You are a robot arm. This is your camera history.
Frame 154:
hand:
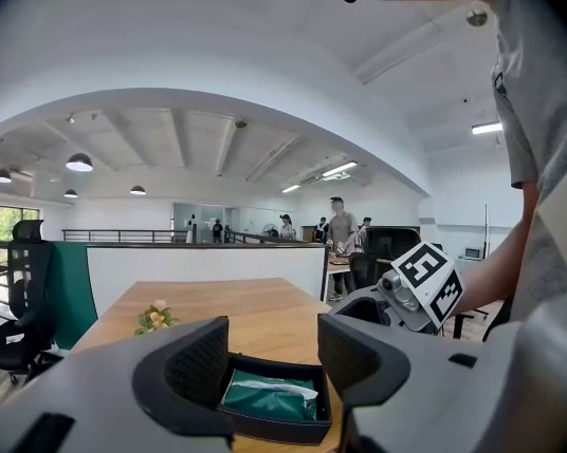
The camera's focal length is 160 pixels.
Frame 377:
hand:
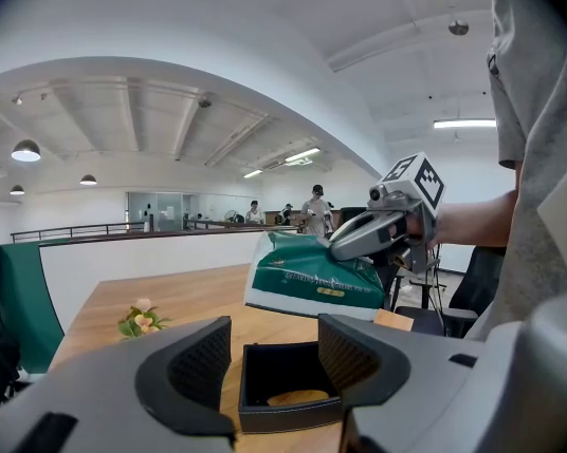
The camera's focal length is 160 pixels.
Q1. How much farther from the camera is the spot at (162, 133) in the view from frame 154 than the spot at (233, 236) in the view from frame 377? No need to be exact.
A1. 2.2 m

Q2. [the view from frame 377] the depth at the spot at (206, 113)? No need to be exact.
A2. 3.1 m

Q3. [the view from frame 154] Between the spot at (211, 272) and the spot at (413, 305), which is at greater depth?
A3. the spot at (211, 272)

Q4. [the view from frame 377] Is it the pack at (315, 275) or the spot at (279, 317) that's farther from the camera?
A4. the spot at (279, 317)

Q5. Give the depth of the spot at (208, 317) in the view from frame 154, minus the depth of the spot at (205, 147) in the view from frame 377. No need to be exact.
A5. -4.1 m

